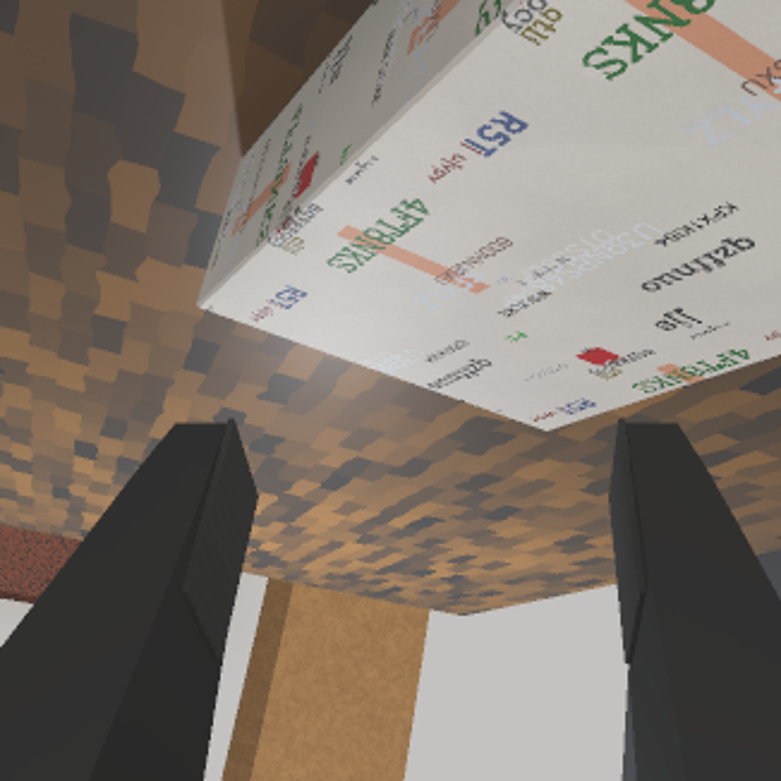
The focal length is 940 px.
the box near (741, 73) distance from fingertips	2.8 in
